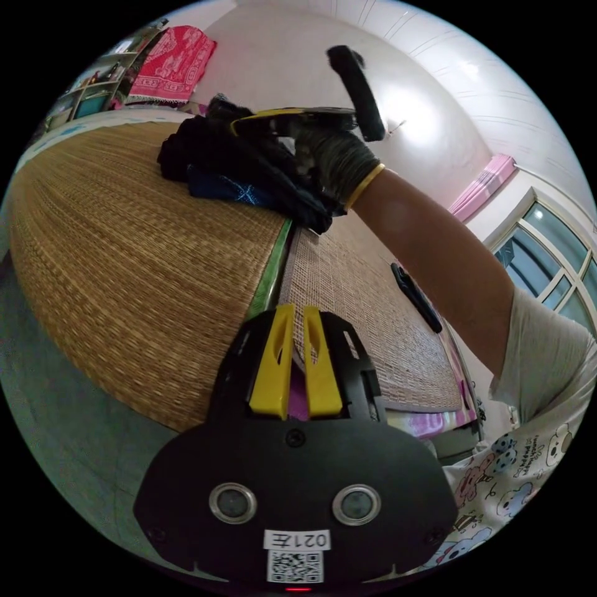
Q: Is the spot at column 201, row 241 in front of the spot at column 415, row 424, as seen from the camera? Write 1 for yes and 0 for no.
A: 1
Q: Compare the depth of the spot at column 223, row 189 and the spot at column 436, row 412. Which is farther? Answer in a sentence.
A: I'd go with the spot at column 436, row 412.
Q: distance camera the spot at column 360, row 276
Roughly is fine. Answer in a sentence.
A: I'd say 63 centimetres.
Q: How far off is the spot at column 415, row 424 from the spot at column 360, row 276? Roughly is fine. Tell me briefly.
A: 52 centimetres
